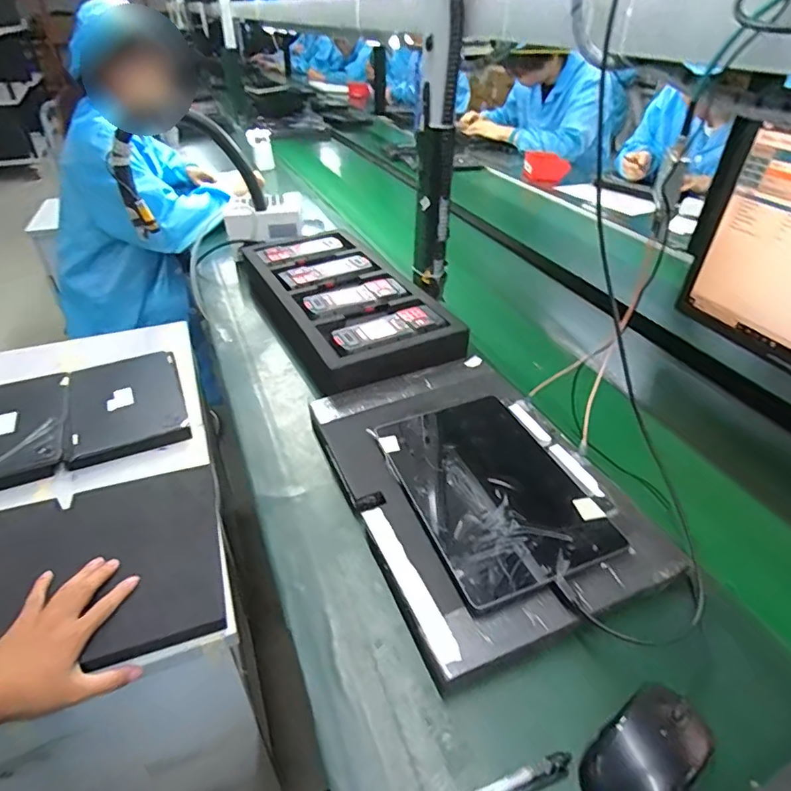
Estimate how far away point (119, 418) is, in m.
0.864
